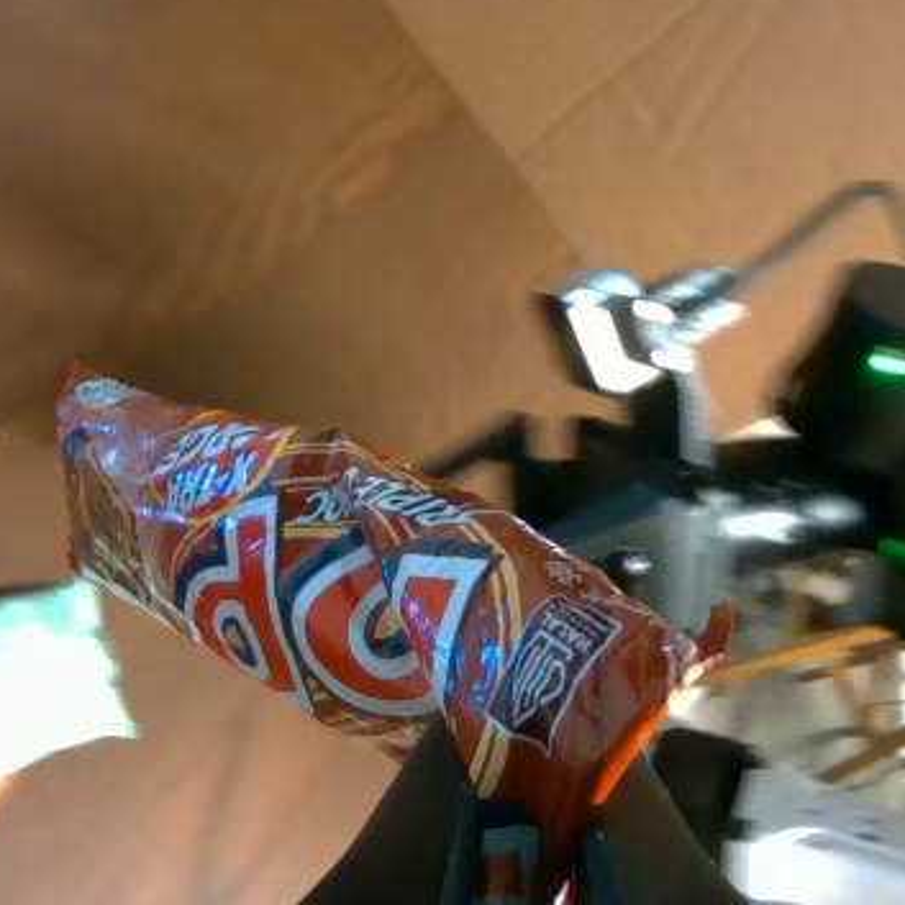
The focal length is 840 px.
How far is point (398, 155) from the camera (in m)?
0.746
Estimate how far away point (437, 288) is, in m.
0.719
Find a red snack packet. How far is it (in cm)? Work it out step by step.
Location: (347, 575)
Endpoints: (275, 688), (414, 469)
Apparent size = √((414 - 275)² + (688 - 469)²) = 259 px
True size ≈ 3.4 cm
Distance = focal length × true size / apparent size = 840 × 3.4 / 259 = 11.0 cm
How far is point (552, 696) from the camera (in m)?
0.076
